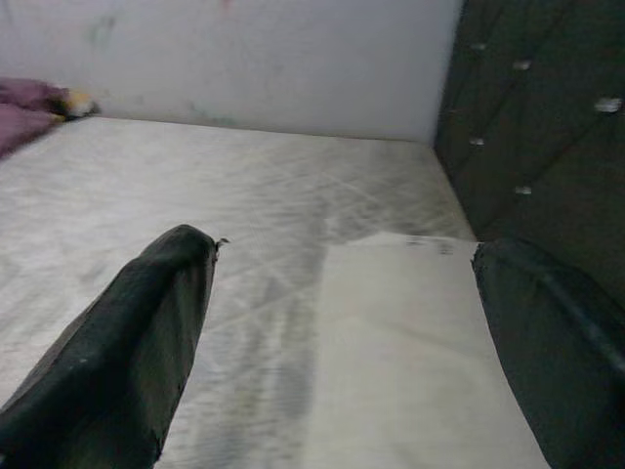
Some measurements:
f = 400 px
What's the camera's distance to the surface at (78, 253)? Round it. 75 cm
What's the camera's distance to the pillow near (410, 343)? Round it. 40 cm
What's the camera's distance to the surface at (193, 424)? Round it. 49 cm
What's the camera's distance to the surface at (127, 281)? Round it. 7 cm
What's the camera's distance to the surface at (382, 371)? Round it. 37 cm
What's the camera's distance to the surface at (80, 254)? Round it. 75 cm
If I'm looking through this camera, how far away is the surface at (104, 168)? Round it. 106 cm
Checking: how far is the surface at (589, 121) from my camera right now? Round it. 51 cm
